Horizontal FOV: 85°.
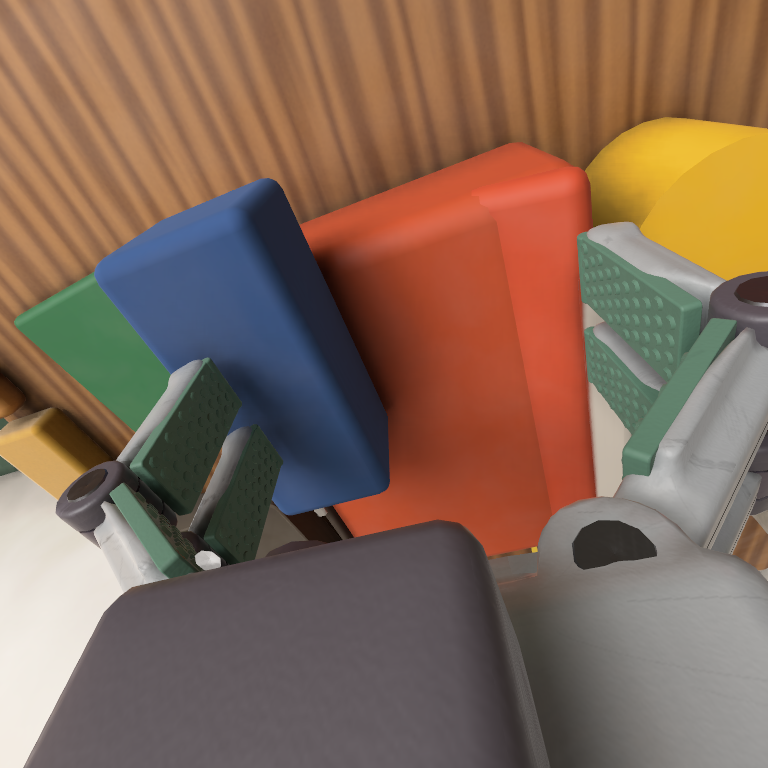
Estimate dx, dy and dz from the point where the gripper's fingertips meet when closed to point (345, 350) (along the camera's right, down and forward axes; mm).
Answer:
(-23, -9, 41)

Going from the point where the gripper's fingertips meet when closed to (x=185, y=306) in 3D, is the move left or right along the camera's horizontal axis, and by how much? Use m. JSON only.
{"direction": "left", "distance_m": 0.068}

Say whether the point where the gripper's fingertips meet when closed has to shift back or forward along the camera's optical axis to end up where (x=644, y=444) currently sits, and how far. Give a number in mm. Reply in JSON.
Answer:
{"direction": "back", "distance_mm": 80}

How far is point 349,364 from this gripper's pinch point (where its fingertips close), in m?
0.046

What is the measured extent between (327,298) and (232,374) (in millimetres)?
51

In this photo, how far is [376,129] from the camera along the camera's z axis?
0.732 ft

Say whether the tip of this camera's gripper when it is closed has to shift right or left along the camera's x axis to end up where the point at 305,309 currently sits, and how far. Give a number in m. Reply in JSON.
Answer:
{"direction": "left", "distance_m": 0.033}

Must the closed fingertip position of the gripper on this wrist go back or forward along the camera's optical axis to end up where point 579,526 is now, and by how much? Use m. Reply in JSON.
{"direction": "back", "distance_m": 0.087}

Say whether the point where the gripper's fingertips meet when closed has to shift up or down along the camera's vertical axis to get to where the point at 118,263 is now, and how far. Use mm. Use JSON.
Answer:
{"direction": "up", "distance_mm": 30}

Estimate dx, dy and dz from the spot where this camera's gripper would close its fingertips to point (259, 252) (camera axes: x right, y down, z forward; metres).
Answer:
(-0.043, -0.033, -0.013)

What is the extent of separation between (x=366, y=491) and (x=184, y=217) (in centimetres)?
12.6

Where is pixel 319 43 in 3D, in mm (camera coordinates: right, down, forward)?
(-31, -165, 202)

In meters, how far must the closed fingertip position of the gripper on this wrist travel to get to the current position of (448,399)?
0.093

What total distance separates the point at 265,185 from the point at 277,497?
4.96 inches

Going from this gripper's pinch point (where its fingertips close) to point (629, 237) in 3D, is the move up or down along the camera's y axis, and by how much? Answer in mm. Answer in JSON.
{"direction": "up", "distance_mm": 29}

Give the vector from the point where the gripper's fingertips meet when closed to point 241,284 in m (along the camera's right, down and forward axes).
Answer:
(-0.050, -0.025, -0.010)

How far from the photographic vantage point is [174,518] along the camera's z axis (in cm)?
10.6

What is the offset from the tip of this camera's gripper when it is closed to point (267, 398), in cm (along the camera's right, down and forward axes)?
(-4.9, 1.1, 1.6)

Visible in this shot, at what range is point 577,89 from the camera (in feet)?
0.702

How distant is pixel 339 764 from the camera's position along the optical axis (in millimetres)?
20
